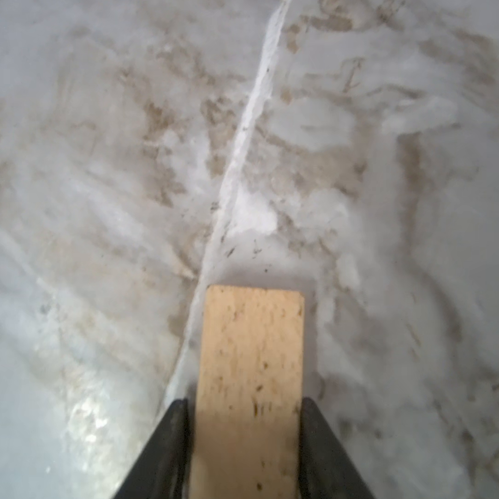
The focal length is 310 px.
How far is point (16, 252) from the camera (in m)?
0.107
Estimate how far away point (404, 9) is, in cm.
12.4
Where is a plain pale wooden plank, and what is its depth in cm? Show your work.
Pixel: (246, 448)
Endpoints: (196, 401), (300, 406)
Size in pixels = √((300 − 196)² + (406 − 401)²) = 104 px
Real size ≈ 2.9 cm
Depth = focal length × real size ÷ size in pixels = 310 × 2.9 ÷ 104 = 8.6 cm
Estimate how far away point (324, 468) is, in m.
0.069
